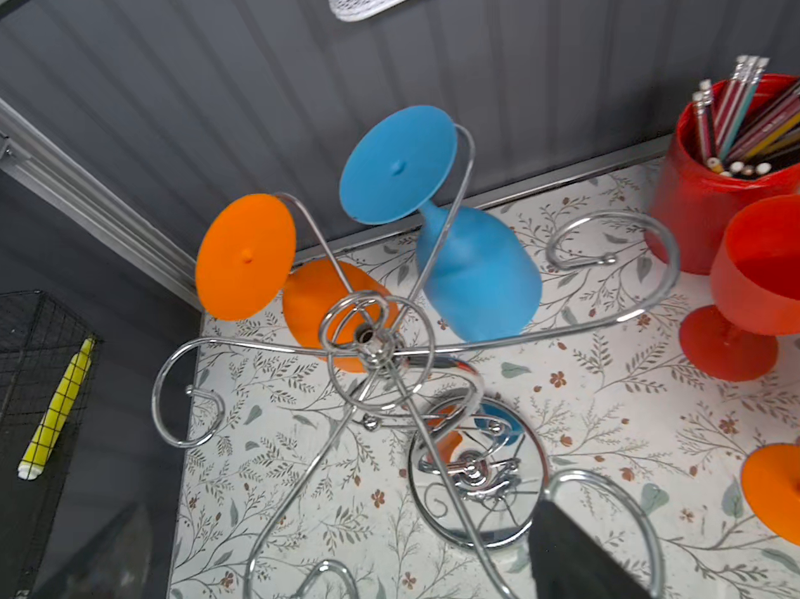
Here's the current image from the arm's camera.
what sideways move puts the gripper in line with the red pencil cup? Right: 326 millimetres.
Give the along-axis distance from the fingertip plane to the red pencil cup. 306 millimetres.
